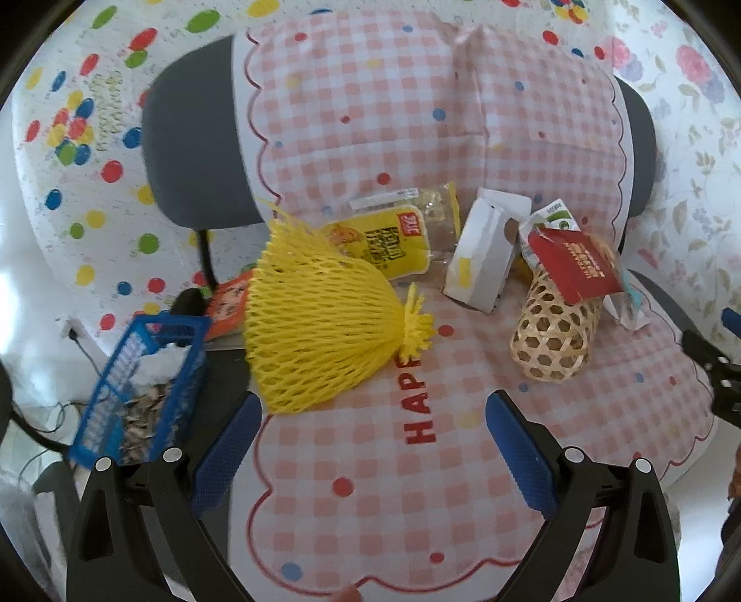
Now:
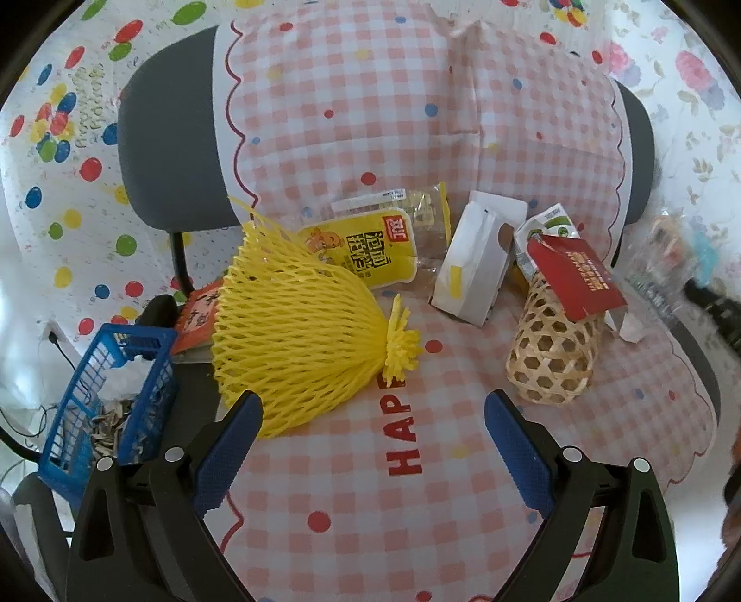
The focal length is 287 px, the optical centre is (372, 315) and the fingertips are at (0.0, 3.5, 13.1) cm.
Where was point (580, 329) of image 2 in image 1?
[576, 311]
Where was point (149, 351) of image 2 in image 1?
[182, 338]
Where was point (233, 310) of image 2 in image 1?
[264, 299]
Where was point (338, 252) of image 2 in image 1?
[357, 246]
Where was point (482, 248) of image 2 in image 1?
[489, 241]
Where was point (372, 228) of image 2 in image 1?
[387, 224]
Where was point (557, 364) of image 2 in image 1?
[555, 343]
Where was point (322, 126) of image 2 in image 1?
[340, 131]
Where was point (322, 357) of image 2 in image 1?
[345, 339]
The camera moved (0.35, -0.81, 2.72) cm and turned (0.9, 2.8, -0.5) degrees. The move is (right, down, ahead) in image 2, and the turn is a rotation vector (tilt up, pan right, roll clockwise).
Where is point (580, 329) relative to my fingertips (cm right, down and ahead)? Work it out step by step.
In image 1: (576, 311)
Lens distortion: large, but it mostly cancels out here
Corrected for the turn = (576, 311) rotated by (-0.9, -2.8, 0.5) degrees = (556, 317)
Shift in x = 556 − 580 = -24 px
Pixels from centre = 556 − 372 = 184 px
Depth = (focal length × move right − pixels from centre × move ahead) / shift = (287 × 0.35 − 184 × 2.72) / (-24) = (100.45 − 500.48) / (-24) = -400.03 / (-24) = 16.7 cm
Right of the camera ≈ 15.1 cm
Down from the camera ≈ 1.0 cm
Offset = (right, down, depth) − fingertips = (15.1, 1.0, 16.7) − (0.0, 3.5, 13.1) = (15.1, -2.5, 3.6) cm
Between the fingers? no
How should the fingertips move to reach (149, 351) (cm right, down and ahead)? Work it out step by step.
In image 1: (182, 338)
Lens distortion: too large to triangulate
Depth by eye ≈ 20.4 cm
Right of the camera ≈ -20.7 cm
Down from the camera ≈ 3.3 cm
Offset = (right, down, depth) − fingertips = (-20.7, 3.3, 20.4) − (0.0, 3.5, 13.1) = (-20.7, -0.2, 7.3) cm
Between the fingers? no
